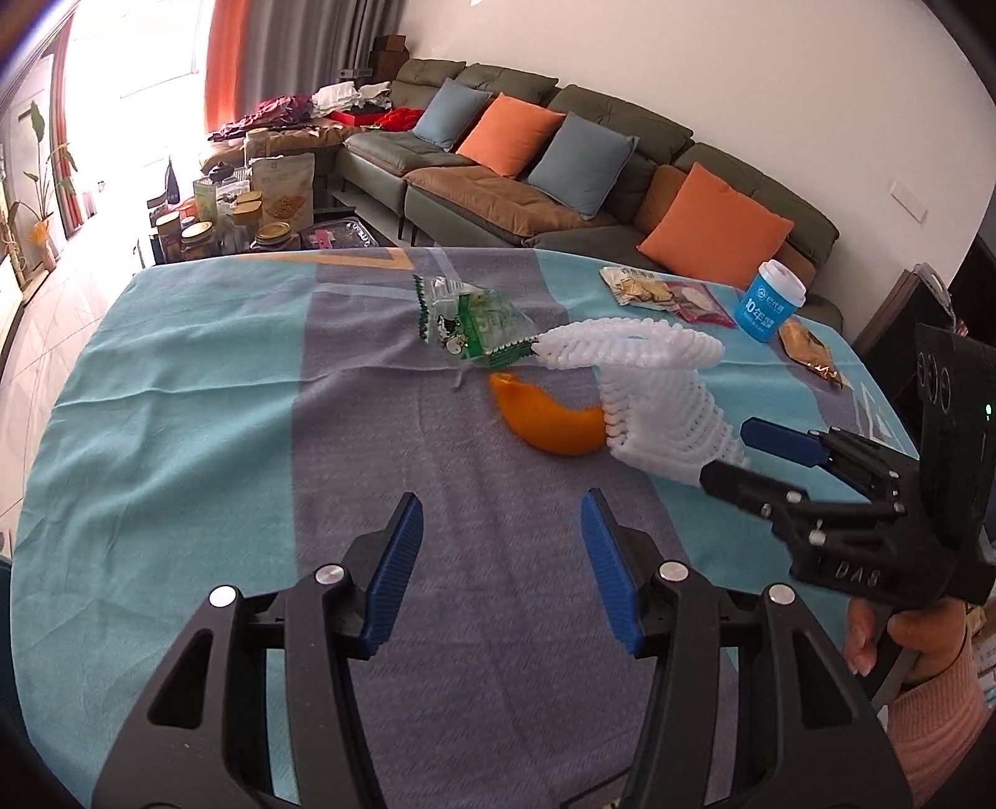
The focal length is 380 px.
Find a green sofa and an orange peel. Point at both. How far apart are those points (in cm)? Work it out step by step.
Green sofa: pixel (622, 122), depth: about 117.5 cm
Orange peel: pixel (554, 430), depth: about 16.4 cm
Gap in the image plane: about 121.1 cm
Depth gap = 117.5 - 16.4 = 101.1 cm
Straight-line distance = sqrt(gap in the image plane^2 + depth gap^2) = sqrt(121.1^2 + 101.1^2) = 157.8 cm
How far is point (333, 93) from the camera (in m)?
1.694
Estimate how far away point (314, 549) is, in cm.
11.3
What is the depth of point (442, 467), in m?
0.149
